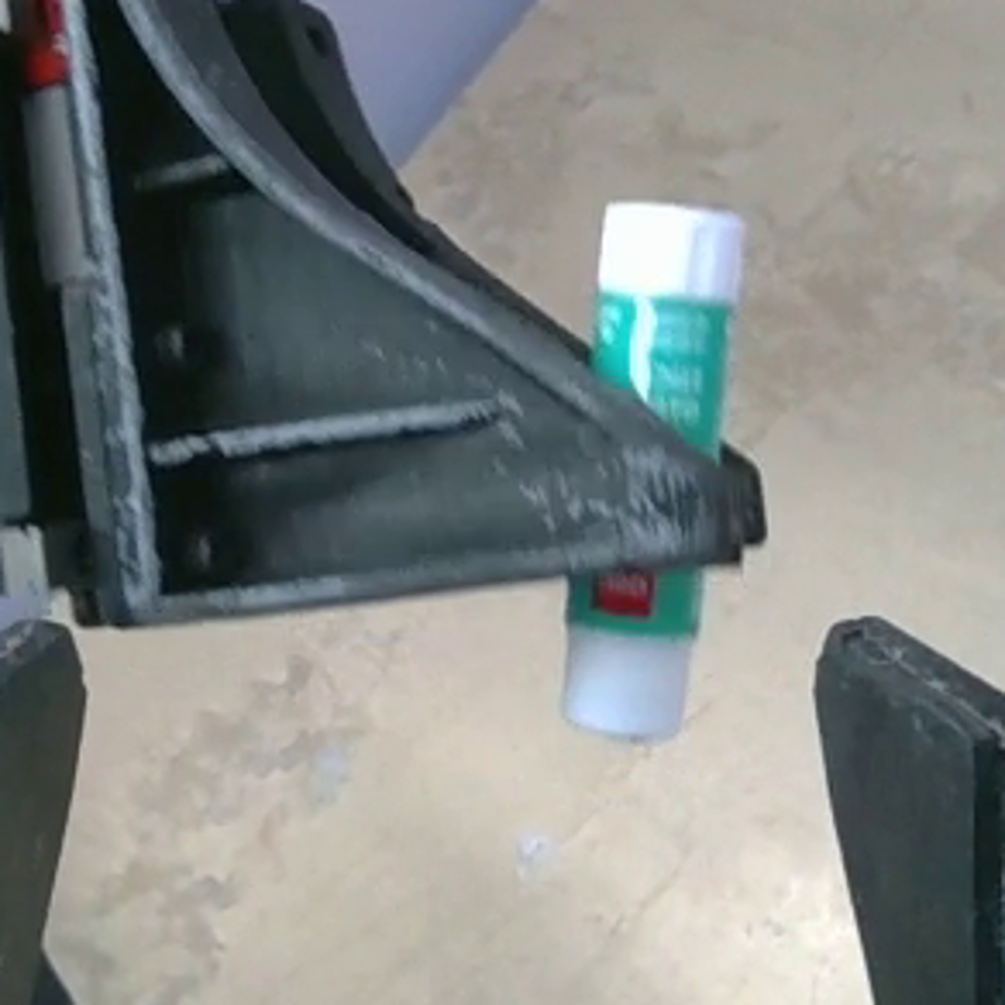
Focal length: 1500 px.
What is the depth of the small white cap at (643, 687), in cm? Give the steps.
Actual size ≈ 1.7 cm
Edges: (566, 678), (686, 693)
Size in the image = √((686 - 566)² + (693 - 678)²) = 121 px
Depth = focal length · actual size / size in the image = 1500 · 1.7 / 121 = 21.1 cm
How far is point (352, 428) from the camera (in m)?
0.206
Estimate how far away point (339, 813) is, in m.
0.597
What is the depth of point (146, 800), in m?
0.665
